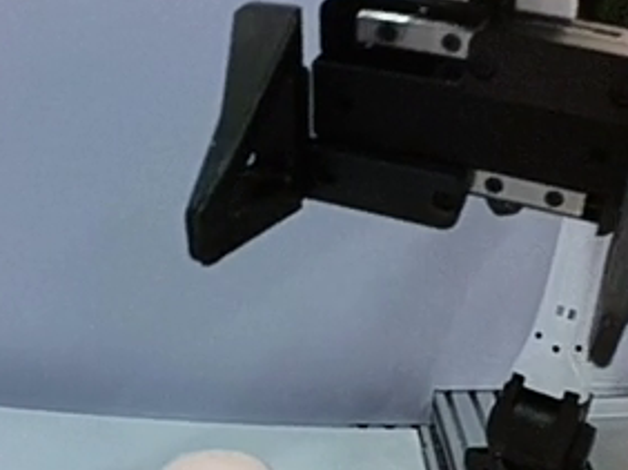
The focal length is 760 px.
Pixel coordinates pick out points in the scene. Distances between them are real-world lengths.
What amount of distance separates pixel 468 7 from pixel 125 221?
1.972 feet

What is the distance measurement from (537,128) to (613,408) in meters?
0.716

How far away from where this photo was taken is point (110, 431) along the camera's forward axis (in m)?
0.753

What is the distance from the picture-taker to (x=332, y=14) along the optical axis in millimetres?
223

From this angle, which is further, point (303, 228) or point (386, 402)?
point (386, 402)

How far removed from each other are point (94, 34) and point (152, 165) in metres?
0.143

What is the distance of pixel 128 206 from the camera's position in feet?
2.479

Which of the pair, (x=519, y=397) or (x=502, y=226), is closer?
(x=519, y=397)

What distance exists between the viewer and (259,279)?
79.1 centimetres

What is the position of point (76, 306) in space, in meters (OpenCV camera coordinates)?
(-0.257, 0.078, 0.793)

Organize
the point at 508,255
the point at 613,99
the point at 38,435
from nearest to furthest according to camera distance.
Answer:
the point at 613,99, the point at 38,435, the point at 508,255

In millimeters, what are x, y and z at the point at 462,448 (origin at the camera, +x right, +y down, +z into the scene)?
(156, 219, 755)

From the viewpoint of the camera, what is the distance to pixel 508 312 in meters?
0.818

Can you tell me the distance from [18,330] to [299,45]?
2.276ft

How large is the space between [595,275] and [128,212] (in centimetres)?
45.6

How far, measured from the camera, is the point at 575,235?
56.6 cm

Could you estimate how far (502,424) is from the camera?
1.951 ft

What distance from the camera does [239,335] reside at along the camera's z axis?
0.811 metres

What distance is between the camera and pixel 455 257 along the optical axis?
79.3cm

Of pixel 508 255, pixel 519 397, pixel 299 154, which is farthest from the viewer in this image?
pixel 508 255

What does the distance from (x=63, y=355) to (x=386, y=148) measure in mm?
674

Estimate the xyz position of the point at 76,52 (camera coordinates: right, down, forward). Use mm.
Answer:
(-229, -179, 699)

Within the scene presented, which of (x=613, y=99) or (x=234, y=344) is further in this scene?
(x=234, y=344)
